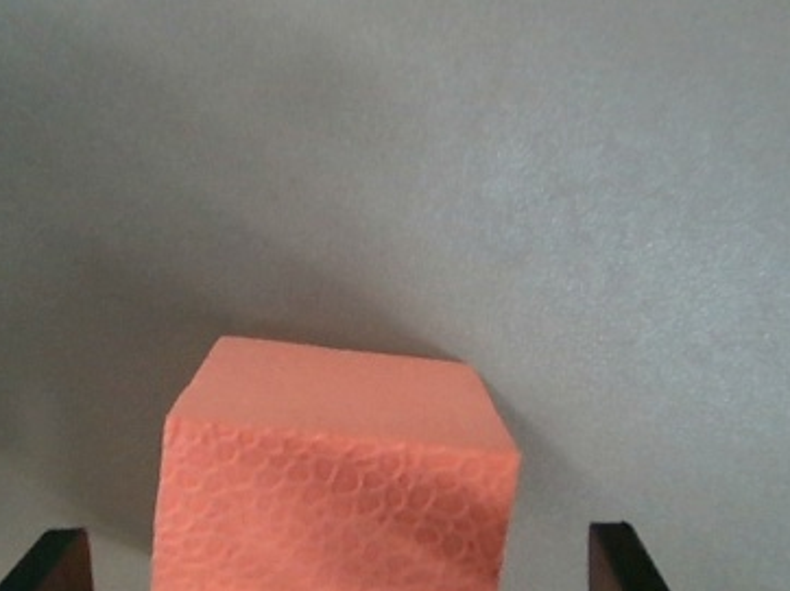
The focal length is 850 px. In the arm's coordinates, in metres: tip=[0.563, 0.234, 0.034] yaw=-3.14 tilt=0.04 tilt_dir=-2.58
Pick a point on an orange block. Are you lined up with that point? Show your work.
Orange block: at (328, 544)
Going straight down, the gripper lands at: (342, 537)
Offset right in the picture: about -0.002 m
Offset up in the picture: about 0.010 m
Picture right, in the arm's axes = (cos(yaw), sin(yaw)) = (cos(-3.14), sin(-3.14)) = (-1.000, -0.002)
Picture up, in the arm's axes = (-sin(yaw), cos(yaw)) = (0.002, -1.000)
Move = offset right * picture right + offset up * picture up = -0.002 * (-1.000, -0.002) + 0.010 * (0.002, -1.000) = (0.002, -0.010) m
Goal = tip + move = (0.563, 0.234) + (0.002, -0.010) = (0.565, 0.224) m
Length of the move = sqrt(0.002^2 + (-0.010)^2) = 0.010 m
Lined up (within 0.02 m)? 0.010 < 0.02, so yes
